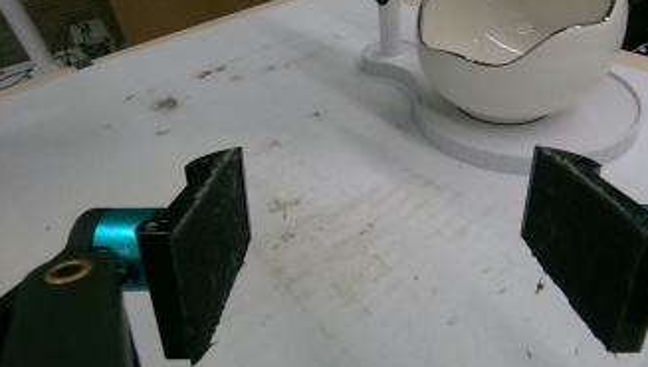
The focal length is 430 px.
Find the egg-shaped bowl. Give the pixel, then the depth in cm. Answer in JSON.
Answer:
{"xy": [516, 38], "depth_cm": 33.6}

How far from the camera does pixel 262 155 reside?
1.118ft

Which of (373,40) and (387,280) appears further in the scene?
(373,40)

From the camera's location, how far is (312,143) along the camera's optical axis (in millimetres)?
343

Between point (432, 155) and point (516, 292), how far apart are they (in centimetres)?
12.6

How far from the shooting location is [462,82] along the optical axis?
0.905 feet

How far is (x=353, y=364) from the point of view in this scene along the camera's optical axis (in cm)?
19.6

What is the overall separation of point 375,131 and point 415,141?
0.034 meters

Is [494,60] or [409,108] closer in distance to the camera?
[494,60]

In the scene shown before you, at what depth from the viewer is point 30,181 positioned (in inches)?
14.16

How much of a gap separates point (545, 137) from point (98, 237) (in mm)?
284

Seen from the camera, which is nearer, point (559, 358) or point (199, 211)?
point (199, 211)

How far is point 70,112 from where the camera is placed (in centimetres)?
45.0

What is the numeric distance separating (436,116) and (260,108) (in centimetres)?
16.3

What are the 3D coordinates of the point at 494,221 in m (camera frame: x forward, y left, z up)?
(0.251, -0.102, -0.022)

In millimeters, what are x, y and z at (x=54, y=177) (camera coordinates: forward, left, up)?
(358, 215, 4)

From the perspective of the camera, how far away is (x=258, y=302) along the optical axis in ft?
0.759

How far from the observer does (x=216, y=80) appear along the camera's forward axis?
0.463 m
